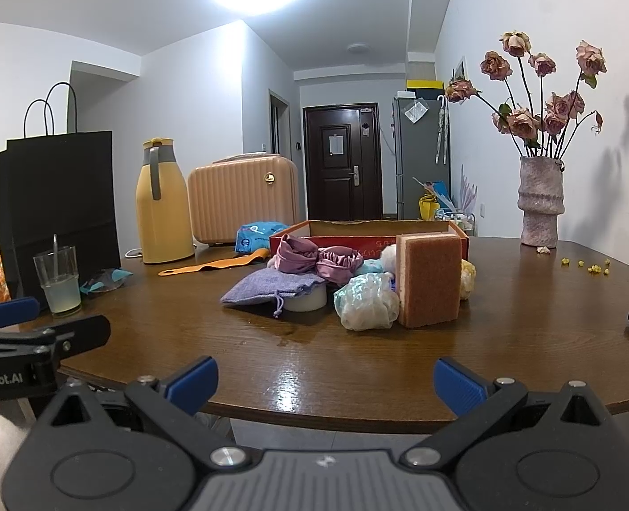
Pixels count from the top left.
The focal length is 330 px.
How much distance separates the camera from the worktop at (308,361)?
29 cm
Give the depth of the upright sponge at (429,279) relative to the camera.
34 cm
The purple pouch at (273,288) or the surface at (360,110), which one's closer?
the purple pouch at (273,288)
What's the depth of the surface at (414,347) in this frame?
30 cm
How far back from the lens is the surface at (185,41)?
290 cm
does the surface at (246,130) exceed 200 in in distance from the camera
no
